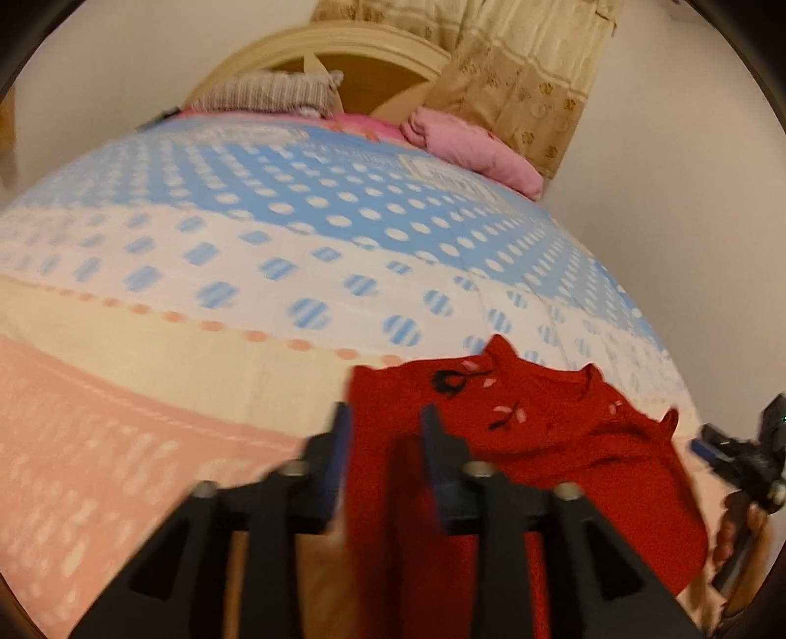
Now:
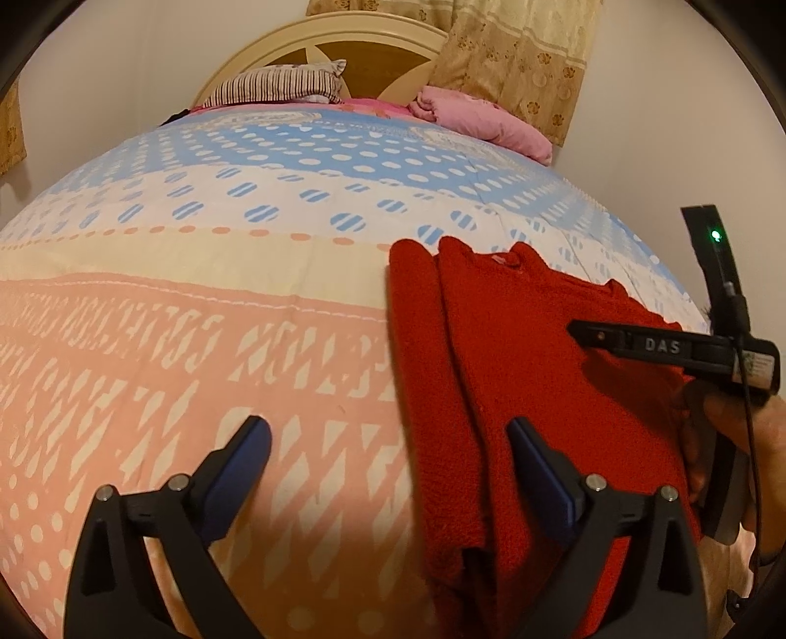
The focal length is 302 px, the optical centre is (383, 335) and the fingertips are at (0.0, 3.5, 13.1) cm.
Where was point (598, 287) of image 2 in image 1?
[574, 378]
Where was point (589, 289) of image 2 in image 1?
[563, 384]
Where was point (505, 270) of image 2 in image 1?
[475, 381]
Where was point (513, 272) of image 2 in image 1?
[483, 381]
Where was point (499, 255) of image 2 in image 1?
[472, 359]
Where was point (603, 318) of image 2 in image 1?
[572, 418]
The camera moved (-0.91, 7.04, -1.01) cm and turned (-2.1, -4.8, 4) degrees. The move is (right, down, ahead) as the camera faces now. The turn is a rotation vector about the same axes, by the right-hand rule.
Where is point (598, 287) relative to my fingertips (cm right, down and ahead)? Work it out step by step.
Same point in image 1: (574, 378)
Lens distortion: too large to triangulate
Depth by eye ≈ 25.1 cm
Right of the camera ≈ 22.2 cm
Down from the camera ≈ -4.9 cm
From the fingertips = (right, down, depth) − fingertips = (22.2, -4.9, 25.1) − (0.0, 3.5, 13.1) = (22.2, -8.4, 12.0) cm
If I closed now, would that point be between the fingertips? no
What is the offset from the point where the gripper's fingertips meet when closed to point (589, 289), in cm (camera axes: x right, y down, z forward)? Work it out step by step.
Same point in image 1: (563, 384)
Lens distortion: too large to triangulate
Depth by eye ≈ 23.4 cm
Right of the camera ≈ 19.4 cm
Down from the camera ≈ -4.3 cm
From the fingertips = (right, down, depth) − fingertips = (19.4, -4.3, 23.4) − (0.0, 3.5, 13.1) = (19.4, -7.8, 10.3) cm
If I closed now, would that point be between the fingertips? no
